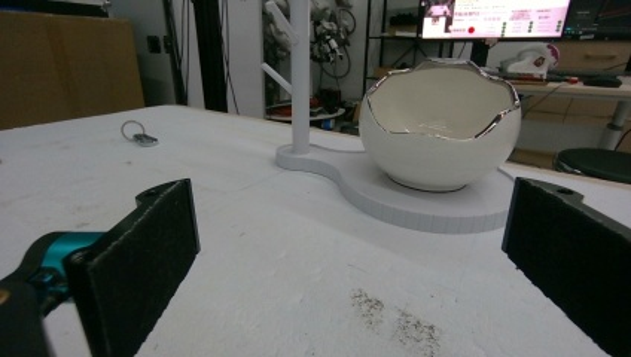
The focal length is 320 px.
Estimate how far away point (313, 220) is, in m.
0.264
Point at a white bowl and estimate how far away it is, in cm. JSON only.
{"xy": [441, 112], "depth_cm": 31.8}
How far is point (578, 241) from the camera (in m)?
0.070
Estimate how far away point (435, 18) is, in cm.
153.7
